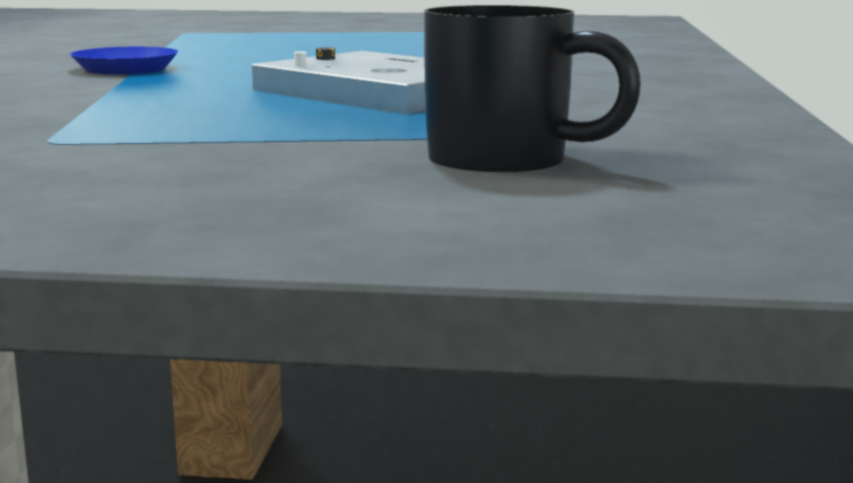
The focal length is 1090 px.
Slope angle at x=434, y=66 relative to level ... 89 degrees
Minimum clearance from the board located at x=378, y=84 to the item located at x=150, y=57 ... 114 millimeters
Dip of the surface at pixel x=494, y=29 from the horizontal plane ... 90 degrees
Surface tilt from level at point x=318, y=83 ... 90 degrees
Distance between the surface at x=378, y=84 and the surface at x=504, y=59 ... 191 millimeters
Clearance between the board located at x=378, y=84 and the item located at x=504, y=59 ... 98 millimeters
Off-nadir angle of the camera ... 74 degrees
